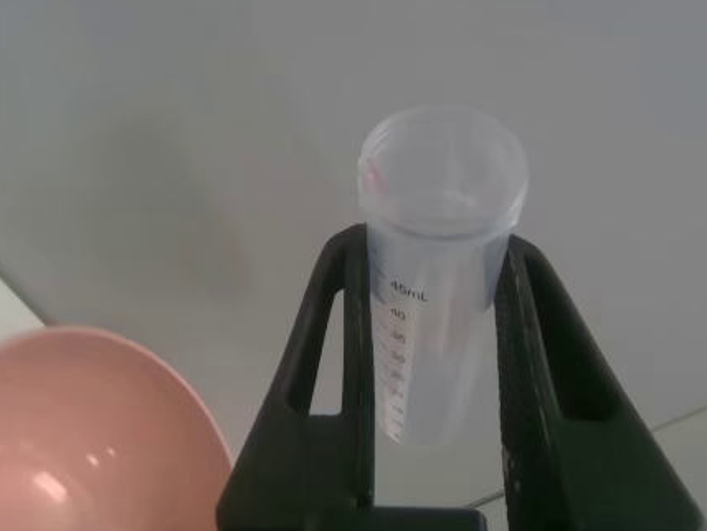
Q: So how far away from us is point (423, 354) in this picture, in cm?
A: 13.1 cm
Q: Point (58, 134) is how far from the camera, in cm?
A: 27.0 cm
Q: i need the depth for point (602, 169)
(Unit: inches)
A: 10.4 in
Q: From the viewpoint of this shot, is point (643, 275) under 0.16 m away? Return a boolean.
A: false
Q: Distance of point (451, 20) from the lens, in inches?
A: 9.4 in
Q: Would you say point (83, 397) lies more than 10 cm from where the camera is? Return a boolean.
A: true
